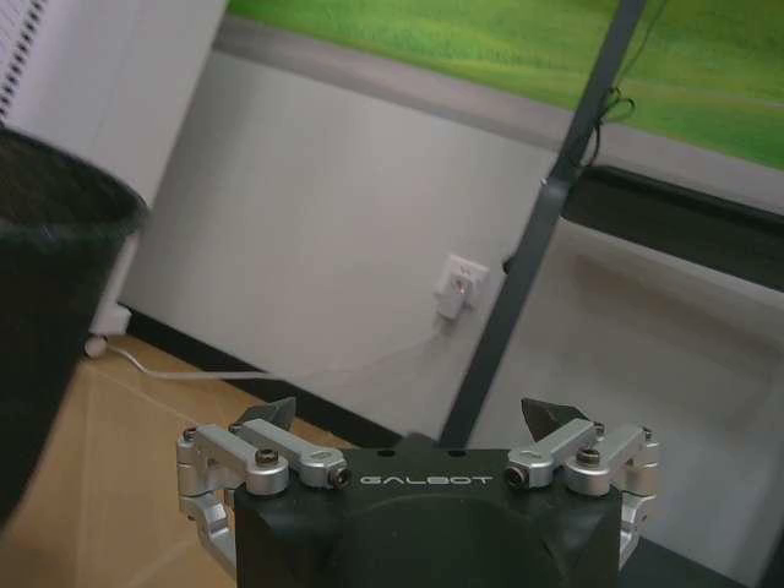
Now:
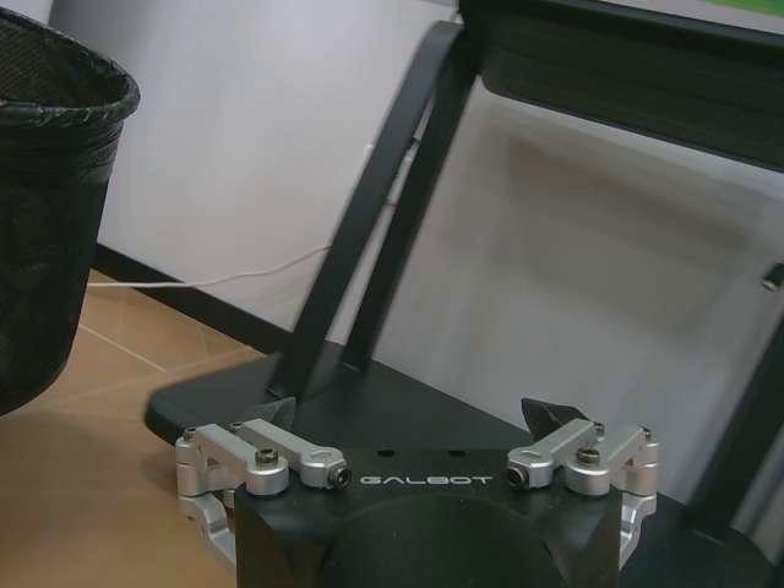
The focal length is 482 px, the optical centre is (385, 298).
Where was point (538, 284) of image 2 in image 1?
[607, 385]
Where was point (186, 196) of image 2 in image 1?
[275, 294]
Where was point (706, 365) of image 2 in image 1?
[756, 458]
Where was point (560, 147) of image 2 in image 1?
[624, 269]
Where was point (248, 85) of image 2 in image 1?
[339, 198]
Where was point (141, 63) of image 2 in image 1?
[234, 172]
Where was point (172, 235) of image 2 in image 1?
[258, 329]
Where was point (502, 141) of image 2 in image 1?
[574, 261]
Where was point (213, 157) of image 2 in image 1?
[303, 260]
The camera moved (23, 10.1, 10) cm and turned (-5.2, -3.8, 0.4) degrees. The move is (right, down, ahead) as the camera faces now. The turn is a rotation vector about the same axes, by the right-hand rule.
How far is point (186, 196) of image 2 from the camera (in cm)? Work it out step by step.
In image 1: (275, 294)
Lens distortion: small
Without the rotation = (275, 294) rotated by (5.2, 3.8, -0.4) degrees = (308, 251)
Disparity in x = 308 - 186 = 122 px
Pixels from centre = 308 - 385 = -77 px
Depth = (focal length × move right - pixels from centre × move ahead) / disparity = (482 × 23 - (-77) × 10) / 122 = (11086 - (-770)) / 122 = 11856 / 122 = 97.2 cm
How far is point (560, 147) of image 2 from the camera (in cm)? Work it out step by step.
In image 1: (624, 269)
Lens distortion: small
Without the rotation = (624, 269) rotated by (5.2, 3.8, -0.4) degrees = (668, 221)
Disparity in x = 668 - 560 = 108 px
Pixels from centre = 668 - 385 = 283 px
Depth = (focal length × move right - pixels from centre × move ahead) / disparity = (482 × 23 - 283 × 10) / 108 = (11086 - 2830) / 108 = 8256 / 108 = 76.4 cm
